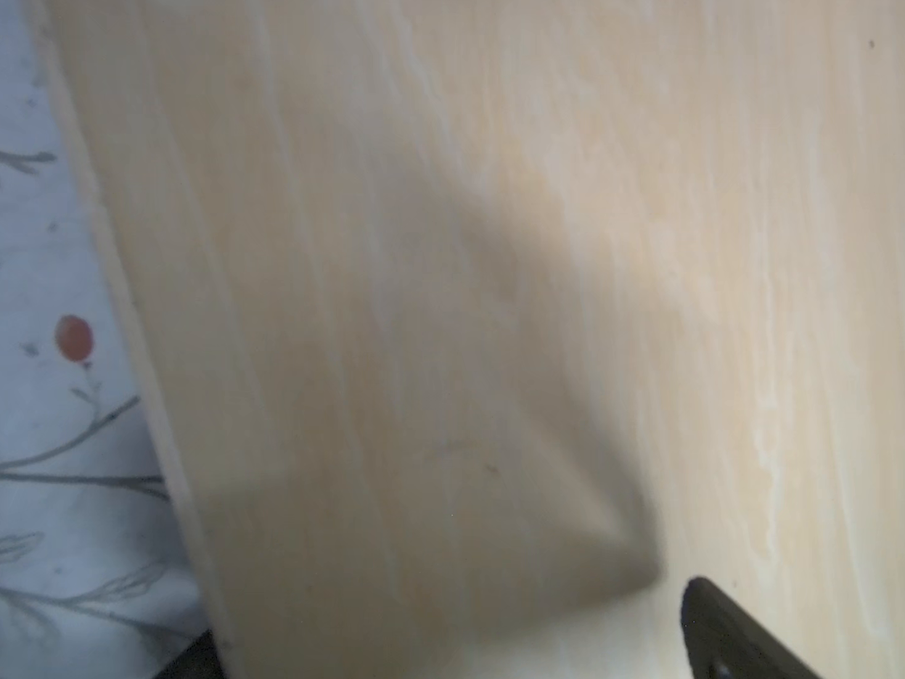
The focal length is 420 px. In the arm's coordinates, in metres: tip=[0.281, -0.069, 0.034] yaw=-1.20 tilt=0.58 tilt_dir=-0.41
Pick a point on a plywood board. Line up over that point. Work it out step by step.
Plywood board: at (561, 279)
Where the gripper would land: (480, 598)
Error right in the picture ≈ 0.019 m
Error up in the picture ≈ 0.069 m
Picture right, in the arm's axes = (cos(yaw), sin(yaw)) = (cos(-1.20), sin(-1.20)) = (0.362, -0.932)
Picture up, in the arm's axes = (-sin(yaw), cos(yaw)) = (0.932, 0.362)
Move = error right × picture right + error up × picture up = 0.019 × (0.362, -0.932) + 0.069 × (0.932, 0.362) = (0.071, 0.007) m
Goal = tip + move = (0.281, -0.069) + (0.071, 0.007) = (0.352, -0.062) m
Length of the move = √(0.071² + 0.007²) = 0.071 m
Lined up to begin with (within 0.02 m)? 0.071 ≥ 0.02, so no
